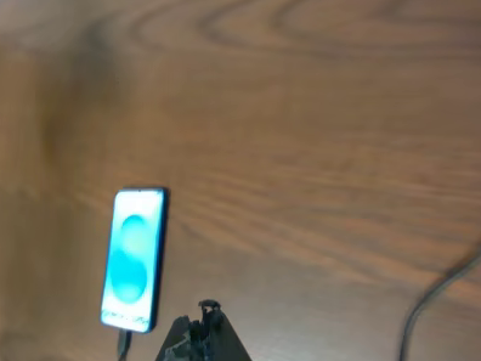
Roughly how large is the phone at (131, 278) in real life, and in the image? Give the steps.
Real size ≈ 15.6 cm
Endpoints: (127, 328), (141, 189)
Size in the image = √((141 − 127)² + (328 − 189)²) = 140 px
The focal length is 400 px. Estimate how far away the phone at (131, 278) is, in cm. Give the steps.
Distance from the camera = focal length × real size ÷ size in the image = 400 × 15.6 ÷ 140 = 44.6 cm
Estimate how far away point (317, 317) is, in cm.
34.2
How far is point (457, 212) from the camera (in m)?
0.30
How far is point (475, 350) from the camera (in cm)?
28.1
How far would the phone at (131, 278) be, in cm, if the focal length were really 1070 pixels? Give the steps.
Distance from the camera = focal length × real size ÷ size in the image = 1070 × 15.6 ÷ 140 = 119.2 cm
